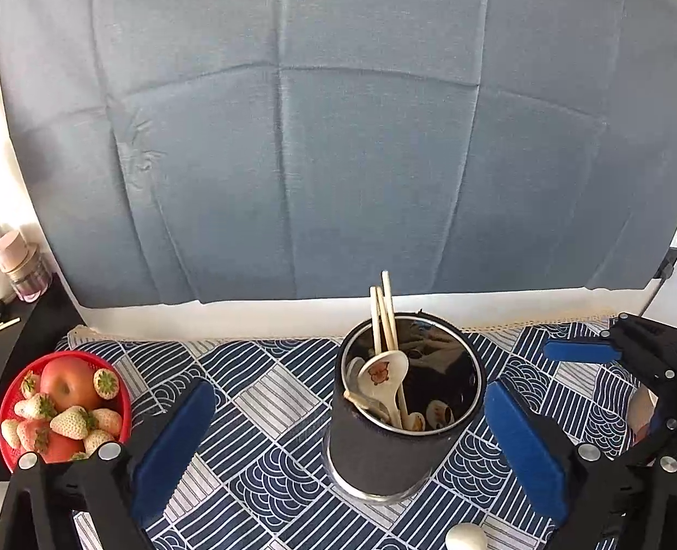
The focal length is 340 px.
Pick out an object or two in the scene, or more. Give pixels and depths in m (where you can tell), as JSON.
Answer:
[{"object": "black utensil cup", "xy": [382, 450], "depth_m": 0.197}, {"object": "dark shelf", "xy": [38, 314]}, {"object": "grey-blue cloth backdrop", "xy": [349, 123], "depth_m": 0.319}, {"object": "cream spoon", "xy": [382, 371], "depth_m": 0.245}, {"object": "blue patterned tablecloth", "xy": [267, 477], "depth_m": 0.289}]

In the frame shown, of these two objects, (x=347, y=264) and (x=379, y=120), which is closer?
(x=379, y=120)

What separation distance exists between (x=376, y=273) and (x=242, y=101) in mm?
279

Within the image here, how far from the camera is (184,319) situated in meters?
0.454

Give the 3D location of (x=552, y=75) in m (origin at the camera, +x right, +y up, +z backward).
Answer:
(0.247, 0.236, -0.281)

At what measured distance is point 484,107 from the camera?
1.019ft

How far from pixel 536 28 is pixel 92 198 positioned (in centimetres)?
56.3

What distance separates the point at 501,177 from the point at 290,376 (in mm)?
354

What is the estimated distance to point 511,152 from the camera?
1.134 feet

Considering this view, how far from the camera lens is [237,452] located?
0.307 meters

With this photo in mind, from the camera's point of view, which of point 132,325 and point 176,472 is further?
point 132,325

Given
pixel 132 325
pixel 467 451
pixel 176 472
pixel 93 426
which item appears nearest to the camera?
pixel 176 472

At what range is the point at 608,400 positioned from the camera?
0.346 m

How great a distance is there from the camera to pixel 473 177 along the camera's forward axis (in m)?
0.366

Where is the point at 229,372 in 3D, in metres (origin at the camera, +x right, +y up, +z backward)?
(-0.134, -0.118, -0.382)

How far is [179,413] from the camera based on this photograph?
86 millimetres

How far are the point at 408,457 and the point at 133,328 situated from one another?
0.445 meters

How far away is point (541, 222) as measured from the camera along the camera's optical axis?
1.361 feet
